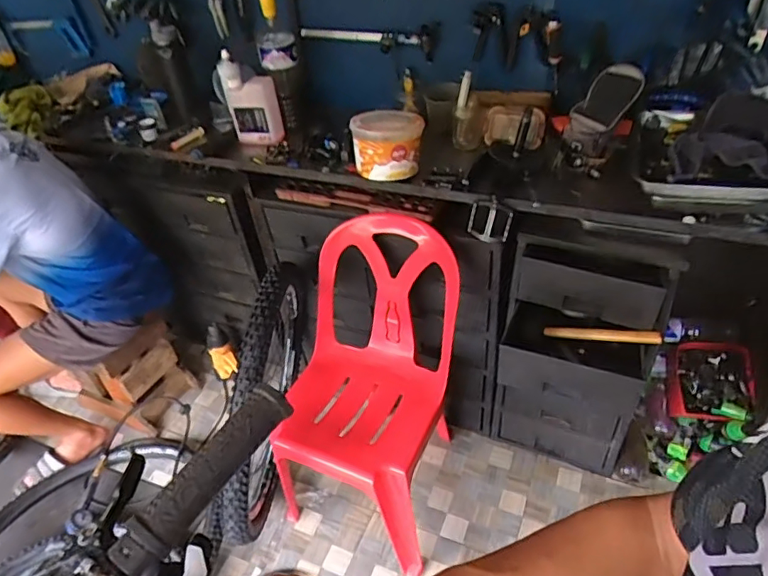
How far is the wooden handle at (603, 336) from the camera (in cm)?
121.7
